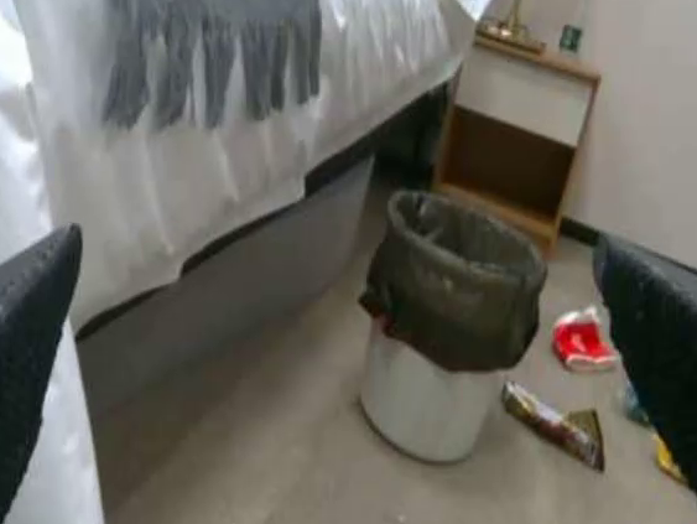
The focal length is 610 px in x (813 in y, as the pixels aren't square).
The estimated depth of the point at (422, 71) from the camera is 1486 mm.
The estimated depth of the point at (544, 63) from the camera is 1757 mm.
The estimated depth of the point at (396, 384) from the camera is 928 mm.
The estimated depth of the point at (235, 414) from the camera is 880 mm.
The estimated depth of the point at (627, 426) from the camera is 1239 mm.
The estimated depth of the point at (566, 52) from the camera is 1918 mm.
